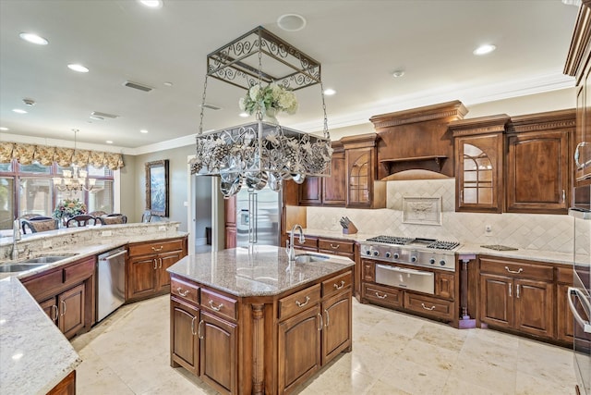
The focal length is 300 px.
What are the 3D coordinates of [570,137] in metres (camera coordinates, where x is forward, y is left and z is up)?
(3.05, -2.82, 0.62)

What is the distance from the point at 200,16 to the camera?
7.30ft

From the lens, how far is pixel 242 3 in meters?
2.07

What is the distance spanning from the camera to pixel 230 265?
8.54 ft

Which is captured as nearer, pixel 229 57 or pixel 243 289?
pixel 243 289

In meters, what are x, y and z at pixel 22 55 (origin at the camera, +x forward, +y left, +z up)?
(2.84, 2.60, 1.35)

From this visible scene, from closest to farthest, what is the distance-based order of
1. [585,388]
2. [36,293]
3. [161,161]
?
[585,388] → [36,293] → [161,161]

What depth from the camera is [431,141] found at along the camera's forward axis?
3.88m

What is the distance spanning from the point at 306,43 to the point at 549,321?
3545 millimetres

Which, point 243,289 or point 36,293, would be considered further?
point 36,293

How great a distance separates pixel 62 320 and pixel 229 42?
299 cm

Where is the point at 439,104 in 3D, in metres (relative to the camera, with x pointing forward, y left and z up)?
(3.73, -1.80, 1.17)

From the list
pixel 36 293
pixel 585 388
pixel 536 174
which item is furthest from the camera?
pixel 536 174

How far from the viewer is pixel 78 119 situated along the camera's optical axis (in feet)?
17.4

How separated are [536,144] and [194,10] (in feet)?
11.8

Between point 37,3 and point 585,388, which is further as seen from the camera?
point 37,3

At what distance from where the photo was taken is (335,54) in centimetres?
283

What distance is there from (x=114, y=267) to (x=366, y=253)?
3.25 metres

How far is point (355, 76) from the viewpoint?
11.1 ft

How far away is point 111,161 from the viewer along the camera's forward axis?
8.03 metres

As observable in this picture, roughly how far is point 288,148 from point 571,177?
2.93m

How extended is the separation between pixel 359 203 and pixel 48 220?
500 centimetres

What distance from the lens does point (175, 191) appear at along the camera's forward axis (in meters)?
7.31
